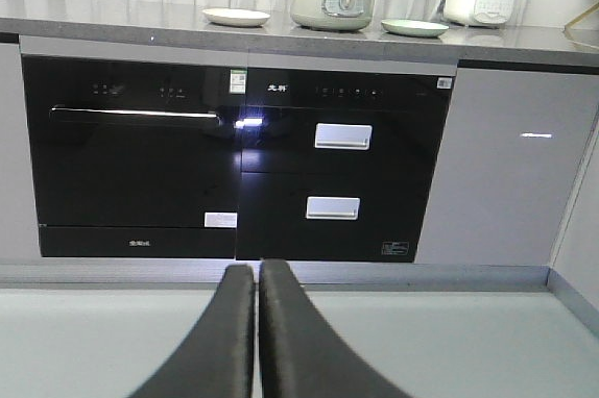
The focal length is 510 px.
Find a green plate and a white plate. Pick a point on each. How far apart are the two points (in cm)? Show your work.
Green plate: pixel (414, 28), depth ≈ 146.9 cm
White plate: pixel (236, 18), depth ≈ 142.0 cm
Offset across the image ≈ 50.5 cm
Depth offset = 146.9 - 142.0 = 4.9 cm
Total distance = sqrt(offset across the image^2 + depth offset^2) = sqrt(50.5^2 + 4.9^2) = 50.7 cm
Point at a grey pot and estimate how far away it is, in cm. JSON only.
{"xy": [333, 3], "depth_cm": 142.6}
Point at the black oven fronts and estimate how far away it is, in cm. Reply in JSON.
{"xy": [129, 158], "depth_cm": 146.8}
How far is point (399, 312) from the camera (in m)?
1.617
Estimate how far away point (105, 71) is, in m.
1.367
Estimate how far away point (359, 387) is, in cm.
6.9
